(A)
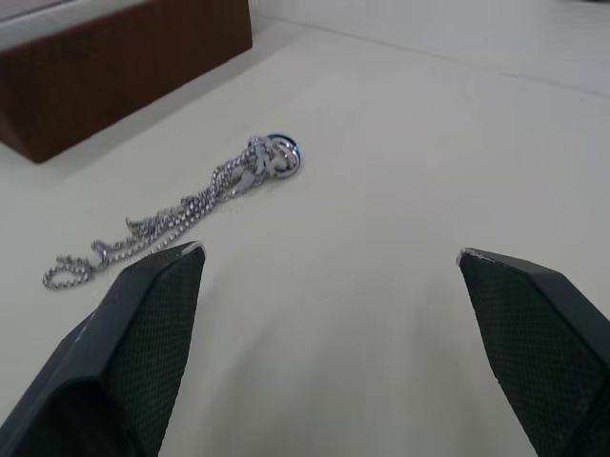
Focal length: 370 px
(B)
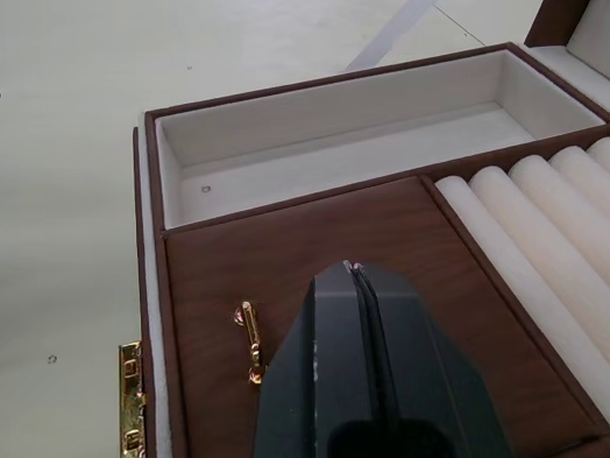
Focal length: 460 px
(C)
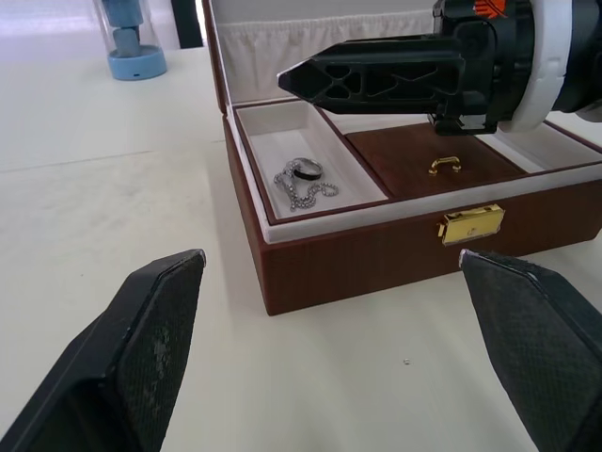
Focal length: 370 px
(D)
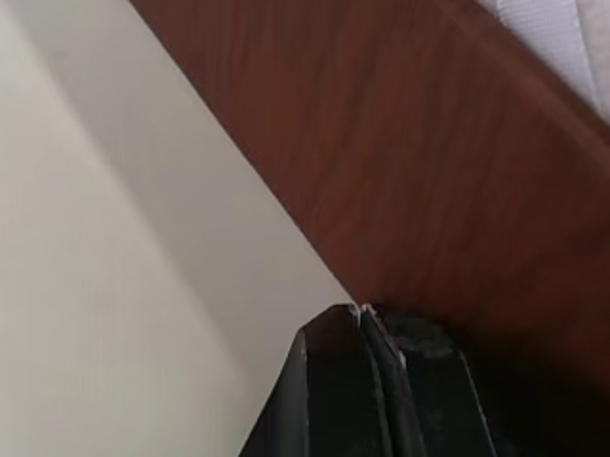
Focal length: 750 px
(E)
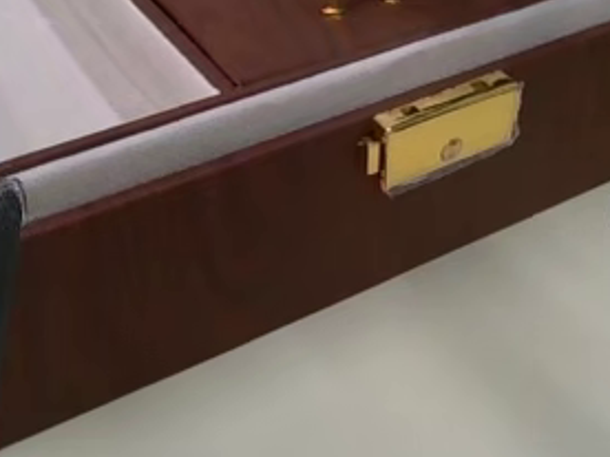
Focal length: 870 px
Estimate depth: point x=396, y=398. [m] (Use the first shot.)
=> ~0.101 m
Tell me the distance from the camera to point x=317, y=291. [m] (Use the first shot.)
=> ~0.129 m
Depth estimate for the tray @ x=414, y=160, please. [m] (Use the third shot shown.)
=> ~0.218 m
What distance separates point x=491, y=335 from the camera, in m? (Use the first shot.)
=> ~0.085 m
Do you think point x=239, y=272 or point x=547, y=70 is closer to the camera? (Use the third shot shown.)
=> Point x=547, y=70
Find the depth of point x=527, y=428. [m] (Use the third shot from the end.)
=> ~0.074 m
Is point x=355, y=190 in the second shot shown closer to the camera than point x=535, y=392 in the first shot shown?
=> No
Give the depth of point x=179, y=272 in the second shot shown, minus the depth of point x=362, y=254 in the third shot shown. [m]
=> -0.072 m
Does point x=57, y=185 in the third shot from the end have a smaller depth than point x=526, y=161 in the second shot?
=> No
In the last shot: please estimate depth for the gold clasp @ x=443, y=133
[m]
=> ~0.175 m
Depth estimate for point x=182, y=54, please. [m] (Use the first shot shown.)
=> ~0.222 m
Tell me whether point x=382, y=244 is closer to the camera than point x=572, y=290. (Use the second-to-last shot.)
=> No
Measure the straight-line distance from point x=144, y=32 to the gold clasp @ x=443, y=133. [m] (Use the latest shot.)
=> ~0.066 m
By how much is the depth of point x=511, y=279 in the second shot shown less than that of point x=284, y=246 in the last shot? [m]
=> 0.063 m
